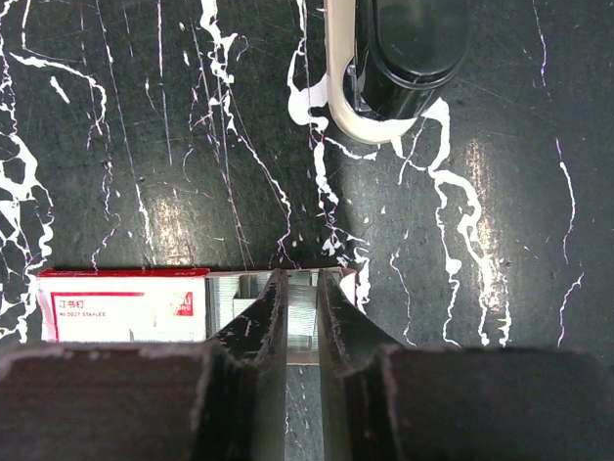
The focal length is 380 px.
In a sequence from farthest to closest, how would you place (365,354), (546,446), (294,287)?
(294,287), (365,354), (546,446)

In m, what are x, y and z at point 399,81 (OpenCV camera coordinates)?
(0.024, -0.038, 0.098)

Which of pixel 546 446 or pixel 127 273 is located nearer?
pixel 546 446

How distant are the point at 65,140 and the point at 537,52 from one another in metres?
0.20

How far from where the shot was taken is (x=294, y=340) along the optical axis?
0.517ft

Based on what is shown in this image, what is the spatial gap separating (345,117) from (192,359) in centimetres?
12.8

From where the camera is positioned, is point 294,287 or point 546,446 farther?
point 294,287

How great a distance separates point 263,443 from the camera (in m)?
0.07

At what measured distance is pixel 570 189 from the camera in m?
0.16

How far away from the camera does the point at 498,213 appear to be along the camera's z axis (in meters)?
0.16

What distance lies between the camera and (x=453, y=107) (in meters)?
0.16

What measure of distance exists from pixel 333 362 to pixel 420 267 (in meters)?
0.11

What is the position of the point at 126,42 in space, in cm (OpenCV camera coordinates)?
(-7.1, -7.4, 15.0)

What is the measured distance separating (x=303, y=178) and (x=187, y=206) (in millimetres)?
50

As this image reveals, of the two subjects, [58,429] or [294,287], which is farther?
[294,287]

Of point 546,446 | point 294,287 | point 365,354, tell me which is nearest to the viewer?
point 546,446

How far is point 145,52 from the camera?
151mm

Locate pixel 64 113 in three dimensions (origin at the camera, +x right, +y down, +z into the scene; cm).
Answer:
(-9.8, -4.7, 15.3)

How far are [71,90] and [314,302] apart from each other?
0.423 ft

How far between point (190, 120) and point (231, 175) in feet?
0.09

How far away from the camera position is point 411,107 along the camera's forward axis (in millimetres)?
110

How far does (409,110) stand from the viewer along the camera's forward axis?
0.371 feet

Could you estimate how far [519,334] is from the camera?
171 mm
